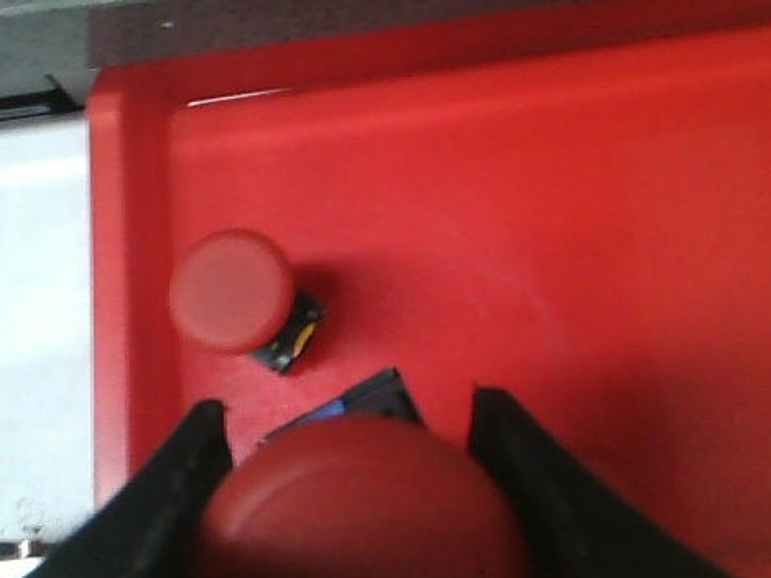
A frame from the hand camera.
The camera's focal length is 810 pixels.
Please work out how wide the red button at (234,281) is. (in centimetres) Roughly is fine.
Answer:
Around 4 centimetres across.
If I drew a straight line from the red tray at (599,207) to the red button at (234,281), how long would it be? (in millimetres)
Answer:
155 millimetres
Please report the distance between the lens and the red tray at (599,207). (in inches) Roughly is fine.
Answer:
I'd estimate 13 inches.
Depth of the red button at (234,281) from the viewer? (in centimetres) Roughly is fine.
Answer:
Estimated at 25 centimetres.
